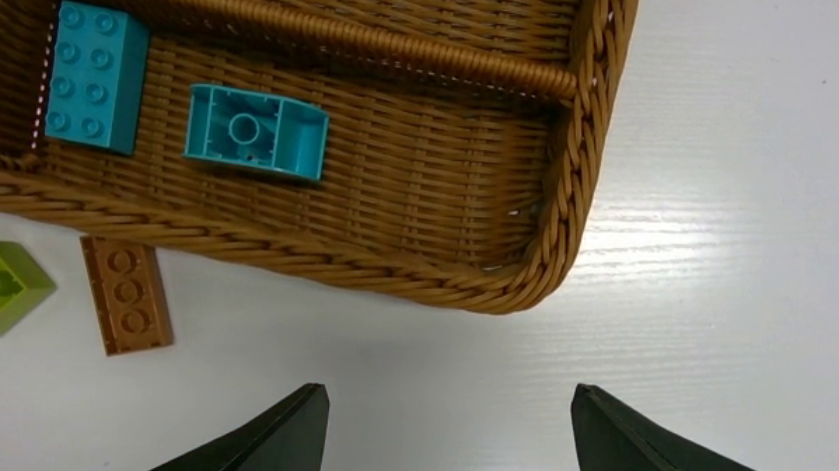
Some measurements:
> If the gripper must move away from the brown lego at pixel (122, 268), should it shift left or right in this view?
Right
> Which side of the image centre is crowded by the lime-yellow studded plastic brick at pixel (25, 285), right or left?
Left
